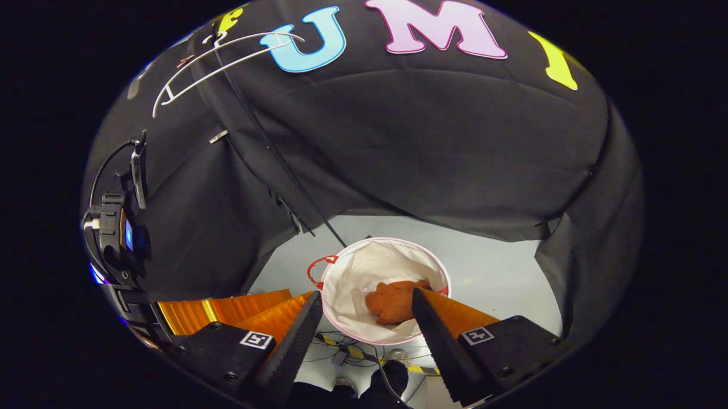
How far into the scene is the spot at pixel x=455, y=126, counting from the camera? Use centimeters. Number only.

51.4

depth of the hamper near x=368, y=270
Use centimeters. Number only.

69.6

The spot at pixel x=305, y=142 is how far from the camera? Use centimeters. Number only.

79.1

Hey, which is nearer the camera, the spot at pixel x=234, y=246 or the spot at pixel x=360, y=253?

spot at pixel x=360, y=253

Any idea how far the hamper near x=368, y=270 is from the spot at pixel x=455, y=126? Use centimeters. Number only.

67.1

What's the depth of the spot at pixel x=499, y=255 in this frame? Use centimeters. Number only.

74.9

